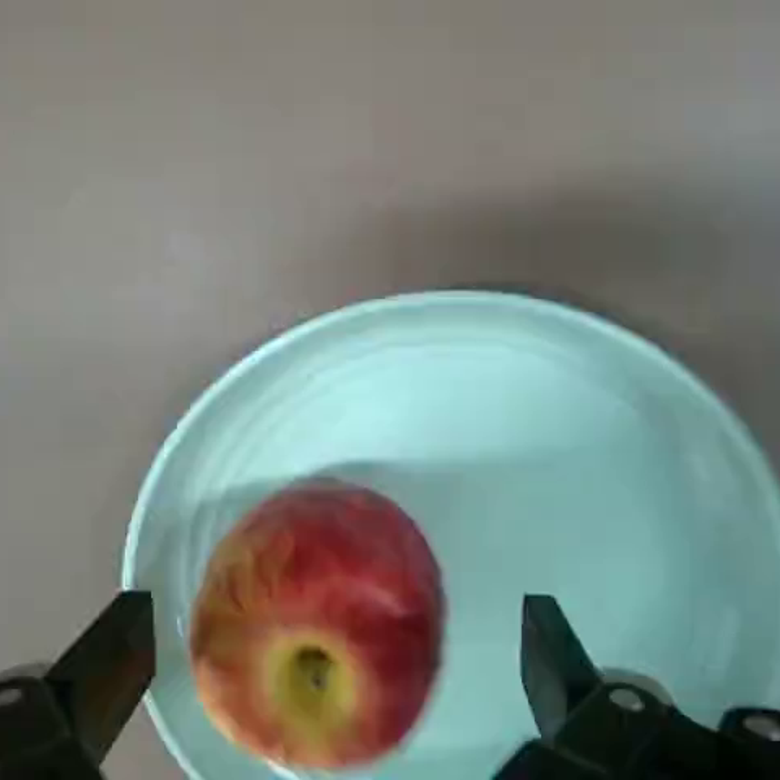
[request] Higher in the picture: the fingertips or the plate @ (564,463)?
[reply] The plate @ (564,463)
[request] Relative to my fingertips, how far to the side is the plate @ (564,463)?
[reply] Right: 6.6 centimeters
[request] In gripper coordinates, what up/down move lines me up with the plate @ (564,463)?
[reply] Up: 2.6 centimeters
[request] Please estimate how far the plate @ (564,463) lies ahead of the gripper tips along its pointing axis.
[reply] Approximately 4.3 centimeters
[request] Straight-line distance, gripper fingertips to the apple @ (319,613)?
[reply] Approximately 1.0 centimeters
